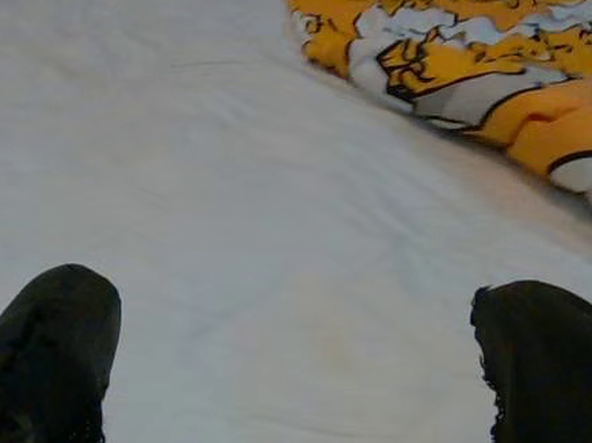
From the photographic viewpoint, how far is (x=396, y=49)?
0.586m

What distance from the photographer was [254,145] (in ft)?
1.696

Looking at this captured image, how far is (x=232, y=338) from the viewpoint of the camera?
331 millimetres

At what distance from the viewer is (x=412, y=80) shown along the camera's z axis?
1.819 ft

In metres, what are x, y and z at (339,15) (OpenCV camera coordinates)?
(0.059, -0.291, 0.803)

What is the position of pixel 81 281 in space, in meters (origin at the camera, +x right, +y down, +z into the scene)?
(-0.038, 0.010, 0.094)

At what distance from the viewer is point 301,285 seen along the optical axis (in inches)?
14.65

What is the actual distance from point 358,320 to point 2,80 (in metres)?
0.491

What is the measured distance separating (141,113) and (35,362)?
51.8cm

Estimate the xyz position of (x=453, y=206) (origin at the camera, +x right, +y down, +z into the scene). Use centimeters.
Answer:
(12.6, -1.1, 45.8)

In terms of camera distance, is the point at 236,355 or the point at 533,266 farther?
the point at 533,266

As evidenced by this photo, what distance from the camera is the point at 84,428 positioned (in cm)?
7.6

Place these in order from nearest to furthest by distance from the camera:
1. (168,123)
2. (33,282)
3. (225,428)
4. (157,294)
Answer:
(33,282), (225,428), (157,294), (168,123)

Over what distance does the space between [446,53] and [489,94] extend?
0.090 meters

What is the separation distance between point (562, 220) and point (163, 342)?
320mm

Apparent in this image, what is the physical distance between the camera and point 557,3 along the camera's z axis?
926 millimetres

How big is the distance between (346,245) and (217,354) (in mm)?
135

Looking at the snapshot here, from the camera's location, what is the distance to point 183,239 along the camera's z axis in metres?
0.402

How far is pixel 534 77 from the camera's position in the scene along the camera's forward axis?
516 mm

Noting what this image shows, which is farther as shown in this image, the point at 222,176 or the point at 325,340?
the point at 222,176

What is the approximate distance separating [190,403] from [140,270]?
0.113 m

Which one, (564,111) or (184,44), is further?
(184,44)

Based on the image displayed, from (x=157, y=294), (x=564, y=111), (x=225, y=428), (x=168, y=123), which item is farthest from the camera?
(x=168, y=123)
